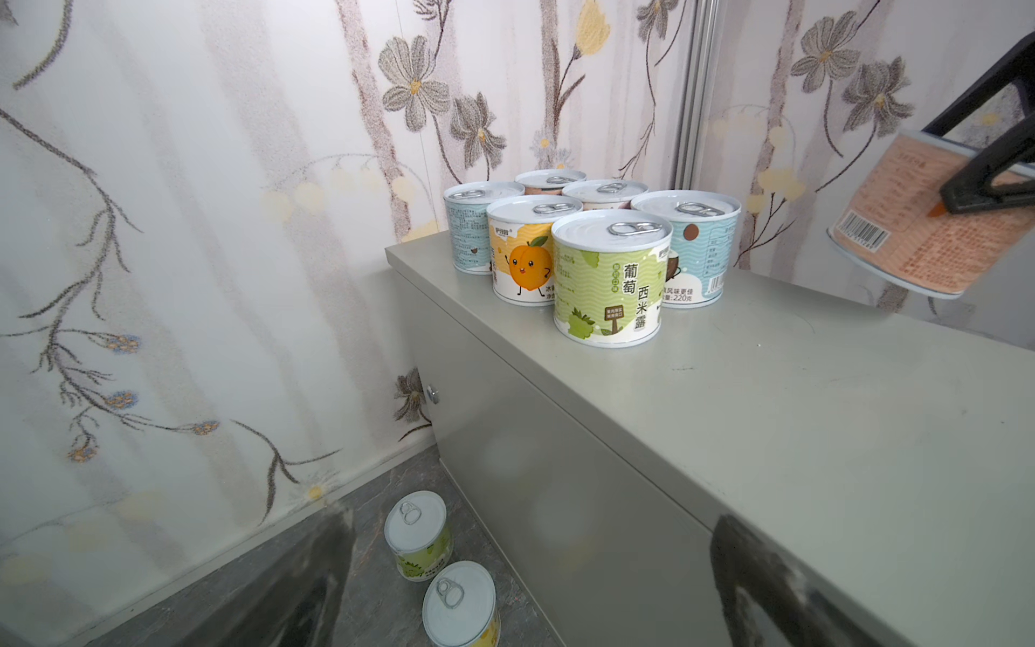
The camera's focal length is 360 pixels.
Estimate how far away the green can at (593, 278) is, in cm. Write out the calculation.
True span ≈ 6.5 cm
Edges: (554, 278), (664, 278)
Apparent span = 664 − 554 = 110 px
Depth = focal length × true span ÷ apparent span = 360 × 6.5 ÷ 110 = 21.3 cm
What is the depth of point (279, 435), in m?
0.515
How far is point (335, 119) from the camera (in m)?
0.435
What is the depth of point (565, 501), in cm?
25.5
